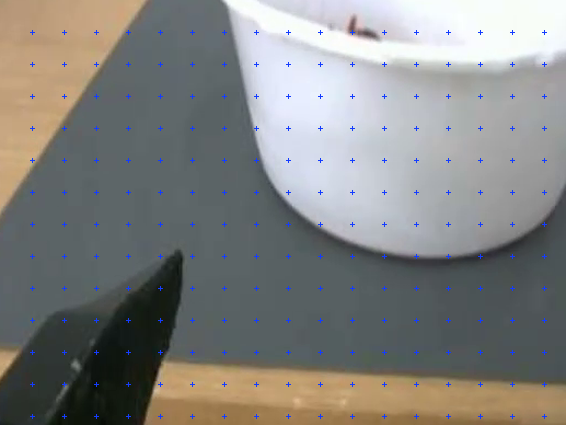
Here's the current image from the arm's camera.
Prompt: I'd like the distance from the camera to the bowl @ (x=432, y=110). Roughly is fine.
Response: 21 cm

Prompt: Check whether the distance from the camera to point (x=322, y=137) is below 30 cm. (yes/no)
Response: yes

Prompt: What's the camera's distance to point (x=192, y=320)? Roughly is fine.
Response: 25 cm

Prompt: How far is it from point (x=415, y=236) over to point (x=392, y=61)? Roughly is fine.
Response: 7 cm

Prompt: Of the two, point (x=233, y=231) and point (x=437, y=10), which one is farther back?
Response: point (x=437, y=10)

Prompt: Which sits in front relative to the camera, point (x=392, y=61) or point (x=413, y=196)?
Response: point (x=392, y=61)

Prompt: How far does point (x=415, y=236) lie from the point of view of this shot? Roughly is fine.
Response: 25 cm

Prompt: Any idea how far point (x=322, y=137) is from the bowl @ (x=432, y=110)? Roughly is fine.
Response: 5 cm

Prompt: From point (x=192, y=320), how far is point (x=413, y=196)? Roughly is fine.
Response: 11 cm

